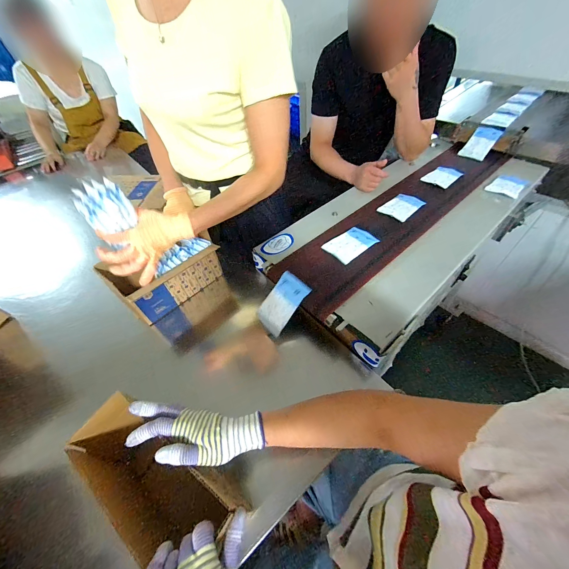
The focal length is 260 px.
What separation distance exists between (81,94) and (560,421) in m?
2.14

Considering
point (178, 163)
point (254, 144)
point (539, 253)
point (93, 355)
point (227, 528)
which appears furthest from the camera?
point (539, 253)

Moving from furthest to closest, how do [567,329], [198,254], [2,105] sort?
1. [2,105]
2. [567,329]
3. [198,254]

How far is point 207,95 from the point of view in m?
0.48

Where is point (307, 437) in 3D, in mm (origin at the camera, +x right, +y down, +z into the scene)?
(33, 224, 378)

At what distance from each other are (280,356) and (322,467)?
0.64m

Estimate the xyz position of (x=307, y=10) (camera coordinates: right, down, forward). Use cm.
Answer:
(10.2, -119.8, 113.0)

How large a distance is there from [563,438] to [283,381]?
1.07 m

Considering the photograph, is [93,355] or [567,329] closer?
[93,355]

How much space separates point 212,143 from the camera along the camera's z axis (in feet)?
1.79

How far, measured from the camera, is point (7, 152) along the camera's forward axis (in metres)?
1.36

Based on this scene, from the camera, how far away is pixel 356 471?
510 millimetres

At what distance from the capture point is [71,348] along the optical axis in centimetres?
88.5

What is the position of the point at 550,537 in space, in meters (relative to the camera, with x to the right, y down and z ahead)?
(0.168, 0.159, 0.163)

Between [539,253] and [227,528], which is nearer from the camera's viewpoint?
[227,528]

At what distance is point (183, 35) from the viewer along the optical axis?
1.423 feet

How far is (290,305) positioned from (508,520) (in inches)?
17.88

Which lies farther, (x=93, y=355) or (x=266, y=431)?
(x=93, y=355)

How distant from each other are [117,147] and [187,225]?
4.836 ft

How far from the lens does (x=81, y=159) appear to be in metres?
1.62

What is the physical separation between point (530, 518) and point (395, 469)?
34.4 cm

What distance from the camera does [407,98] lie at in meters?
0.76

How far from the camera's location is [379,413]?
358 mm
